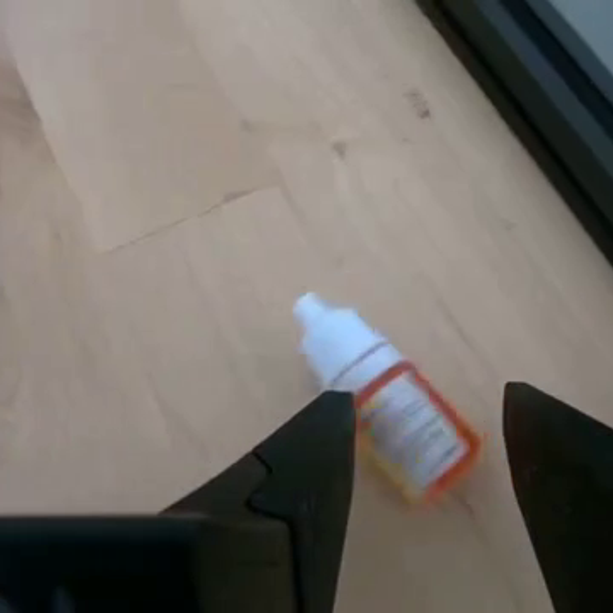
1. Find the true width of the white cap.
0.5 inches
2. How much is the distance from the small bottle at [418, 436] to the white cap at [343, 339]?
1.0 inches
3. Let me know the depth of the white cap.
4.5 inches
